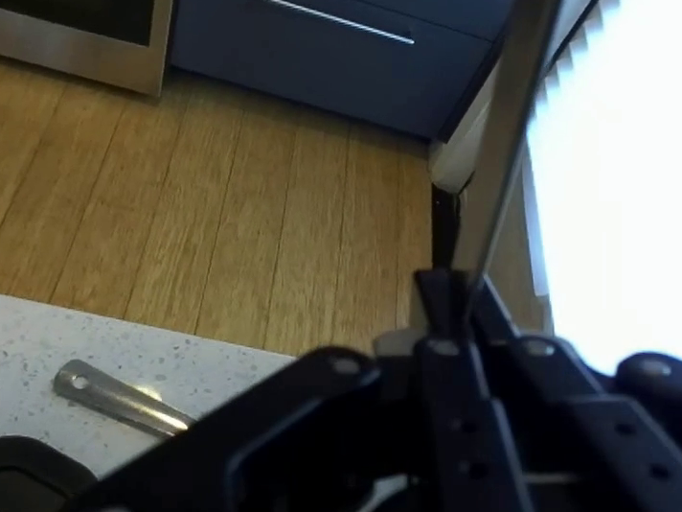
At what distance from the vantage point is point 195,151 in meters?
1.600

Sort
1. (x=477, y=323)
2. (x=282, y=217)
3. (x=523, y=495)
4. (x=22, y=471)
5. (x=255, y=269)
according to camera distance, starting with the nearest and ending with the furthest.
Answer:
1. (x=523, y=495)
2. (x=477, y=323)
3. (x=22, y=471)
4. (x=255, y=269)
5. (x=282, y=217)

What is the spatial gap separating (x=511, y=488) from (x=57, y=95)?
5.488 ft

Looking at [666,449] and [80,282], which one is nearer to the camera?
[666,449]

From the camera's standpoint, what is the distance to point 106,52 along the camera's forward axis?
5.002 ft

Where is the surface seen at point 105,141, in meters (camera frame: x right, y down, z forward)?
(-0.523, -0.255, 1.539)

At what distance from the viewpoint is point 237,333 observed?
1.379m

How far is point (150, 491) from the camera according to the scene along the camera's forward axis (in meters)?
0.090

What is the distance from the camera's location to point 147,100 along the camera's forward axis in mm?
1641

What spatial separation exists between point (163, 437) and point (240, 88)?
1542mm

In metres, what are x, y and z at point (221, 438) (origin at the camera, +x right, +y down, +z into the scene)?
(-0.017, 0.026, 0.101)

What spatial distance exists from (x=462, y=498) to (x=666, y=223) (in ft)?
3.145

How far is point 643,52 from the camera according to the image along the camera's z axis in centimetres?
112.0

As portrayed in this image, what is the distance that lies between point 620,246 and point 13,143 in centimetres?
120.1

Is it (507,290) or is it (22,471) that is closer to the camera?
(22,471)

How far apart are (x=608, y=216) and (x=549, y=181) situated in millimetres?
240

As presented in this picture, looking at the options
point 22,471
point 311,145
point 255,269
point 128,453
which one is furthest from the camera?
point 311,145

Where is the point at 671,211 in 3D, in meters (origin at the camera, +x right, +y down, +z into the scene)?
(0.438, -0.060, 0.942)

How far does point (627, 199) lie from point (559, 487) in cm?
103.3

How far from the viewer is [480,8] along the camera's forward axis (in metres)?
1.451

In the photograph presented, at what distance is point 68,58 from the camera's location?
60.80 inches

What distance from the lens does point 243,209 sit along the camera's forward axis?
1553 millimetres
